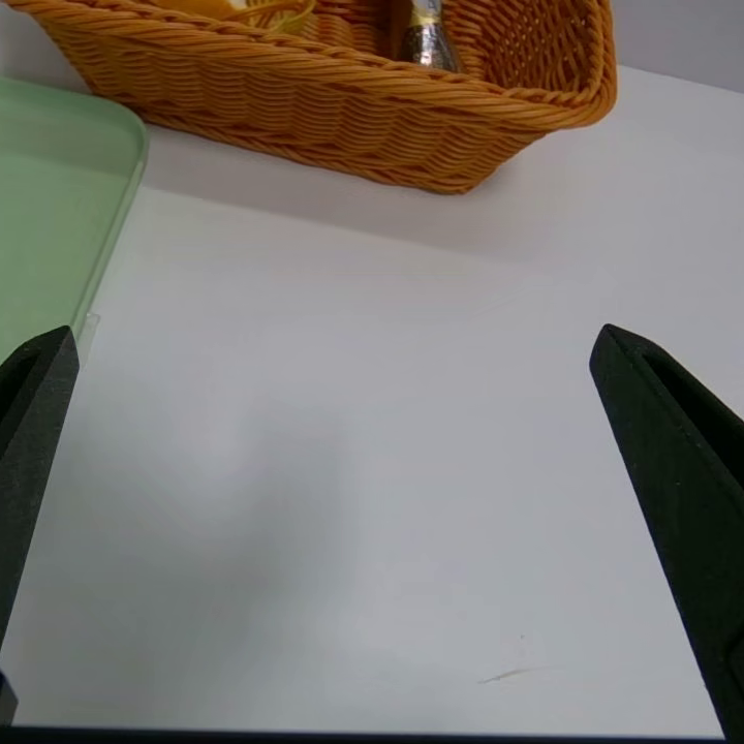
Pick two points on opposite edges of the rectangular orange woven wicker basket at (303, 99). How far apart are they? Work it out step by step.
Physical span ≈ 25.4 cm
Opposite edges: (103, 96), (615, 96)
Span in the image = 615 − 103 = 512 px
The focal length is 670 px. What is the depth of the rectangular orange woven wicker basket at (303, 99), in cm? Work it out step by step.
Distance from the camera = focal length × physical span ÷ span in the image = 670 × 25.4 ÷ 512 = 33.2 cm
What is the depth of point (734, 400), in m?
0.34
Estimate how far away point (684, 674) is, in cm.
26.4
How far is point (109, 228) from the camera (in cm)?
33.3
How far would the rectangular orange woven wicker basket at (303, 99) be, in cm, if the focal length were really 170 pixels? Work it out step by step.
Distance from the camera = focal length × physical span ÷ span in the image = 170 × 25.4 ÷ 512 = 8.4 cm
